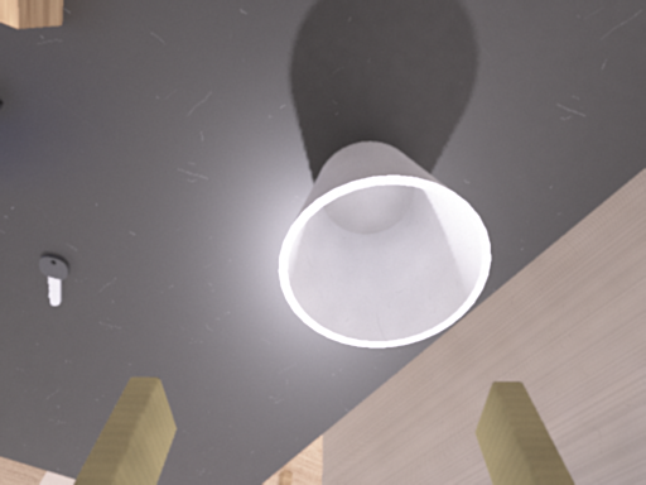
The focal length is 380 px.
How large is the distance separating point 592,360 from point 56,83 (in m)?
0.48

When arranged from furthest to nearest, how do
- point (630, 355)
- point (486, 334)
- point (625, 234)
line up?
point (486, 334)
point (625, 234)
point (630, 355)

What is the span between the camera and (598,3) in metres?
0.19

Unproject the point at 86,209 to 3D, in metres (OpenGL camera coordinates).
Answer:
(-0.154, 0.022, -0.249)

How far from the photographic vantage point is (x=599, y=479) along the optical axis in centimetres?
31.4

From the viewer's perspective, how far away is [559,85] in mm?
206

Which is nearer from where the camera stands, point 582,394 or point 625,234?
point 582,394

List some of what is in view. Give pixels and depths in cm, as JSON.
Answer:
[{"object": "key", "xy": [54, 274], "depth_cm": 27.4}, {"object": "cup", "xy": [382, 250], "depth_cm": 23.8}]

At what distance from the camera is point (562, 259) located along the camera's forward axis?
1.484 feet

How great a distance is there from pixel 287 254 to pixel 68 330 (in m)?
0.25

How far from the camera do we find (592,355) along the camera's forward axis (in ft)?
1.21

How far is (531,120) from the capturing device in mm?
216

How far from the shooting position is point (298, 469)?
69.45 inches

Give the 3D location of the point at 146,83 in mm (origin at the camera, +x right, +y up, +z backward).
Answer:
(-96, 86, -208)

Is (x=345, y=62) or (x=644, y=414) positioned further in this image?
(x=644, y=414)

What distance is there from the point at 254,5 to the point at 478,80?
0.12 metres

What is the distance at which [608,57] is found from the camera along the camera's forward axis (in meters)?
0.20

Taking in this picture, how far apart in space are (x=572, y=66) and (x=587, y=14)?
0.077 feet
